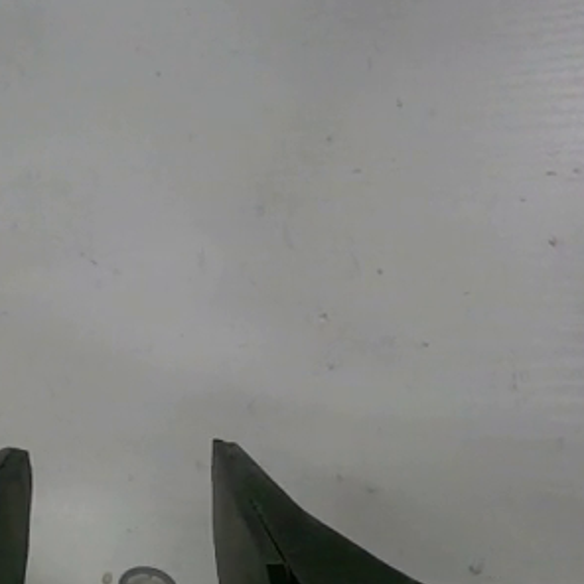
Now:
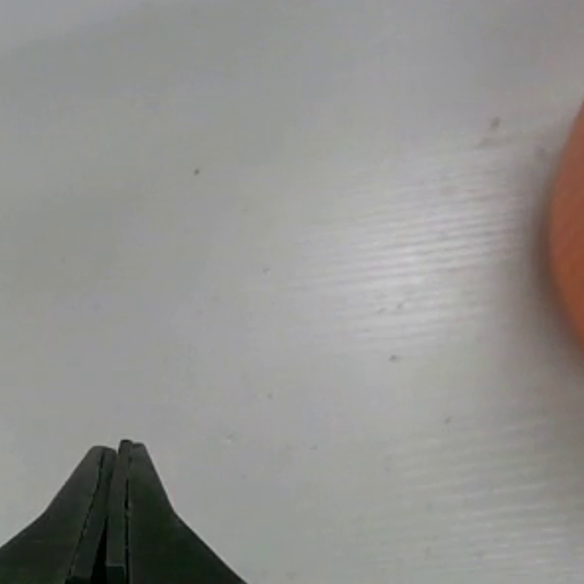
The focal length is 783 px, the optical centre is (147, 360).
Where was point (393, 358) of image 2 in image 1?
[553, 242]
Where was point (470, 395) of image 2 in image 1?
out of view
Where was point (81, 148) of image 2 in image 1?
out of view
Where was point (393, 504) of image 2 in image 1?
[512, 432]
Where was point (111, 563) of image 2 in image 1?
on the gripper
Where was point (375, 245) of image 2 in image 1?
[560, 78]
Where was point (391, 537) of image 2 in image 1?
[501, 472]
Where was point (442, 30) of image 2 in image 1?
out of view
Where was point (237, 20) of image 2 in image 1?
out of view
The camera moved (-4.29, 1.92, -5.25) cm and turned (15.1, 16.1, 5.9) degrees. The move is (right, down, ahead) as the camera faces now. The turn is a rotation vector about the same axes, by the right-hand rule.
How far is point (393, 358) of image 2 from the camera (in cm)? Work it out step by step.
Match in image 1: (553, 242)
Lens distortion: small
Without the rotation = (553, 242) rotated by (-15.1, -16.1, -5.9) degrees = (298, 426)
Shift in x = 298 - 393 = -95 px
Pixels from centre = 298 - 147 = 151 px
Depth = (focal length · move right - pixels from centre · move ahead) / shift = (783 · (-4.29) - 151 · (-5.25)) / (-95) = (-3359.07 - (-792.75)) / (-95) = -2566.32 / (-95) = 27.0 cm
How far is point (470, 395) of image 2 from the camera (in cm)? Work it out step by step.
Match in image 1: out of view, so can't triangulate
Depth ≈ 26.5 cm
